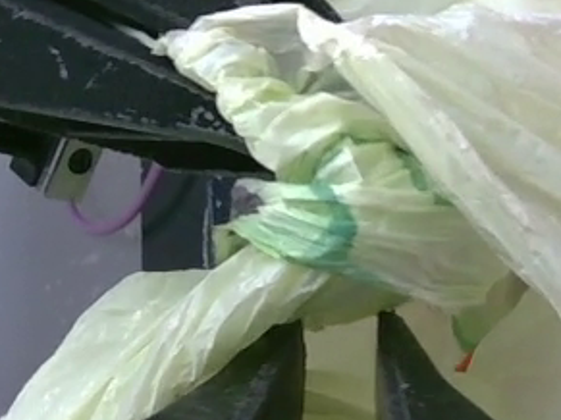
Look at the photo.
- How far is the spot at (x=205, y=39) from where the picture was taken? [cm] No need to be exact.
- 11 cm.
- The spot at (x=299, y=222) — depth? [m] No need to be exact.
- 0.11 m.
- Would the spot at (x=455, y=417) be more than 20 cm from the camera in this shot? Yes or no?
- No.
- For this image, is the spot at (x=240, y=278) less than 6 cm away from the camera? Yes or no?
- No.
